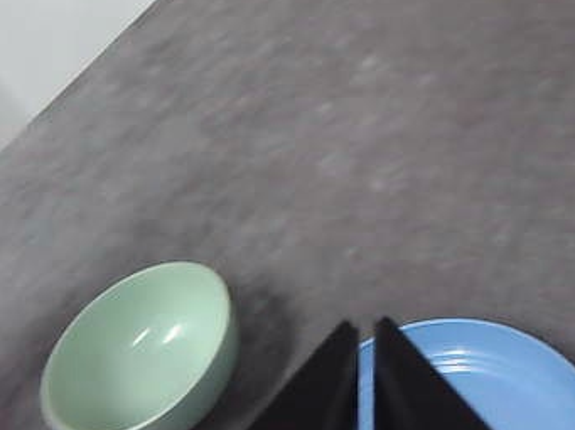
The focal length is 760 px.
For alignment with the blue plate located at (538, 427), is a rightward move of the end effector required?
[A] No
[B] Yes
B
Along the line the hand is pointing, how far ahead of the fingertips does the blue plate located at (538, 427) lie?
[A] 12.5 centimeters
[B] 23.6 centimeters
B
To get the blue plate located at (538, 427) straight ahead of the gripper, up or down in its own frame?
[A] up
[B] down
B
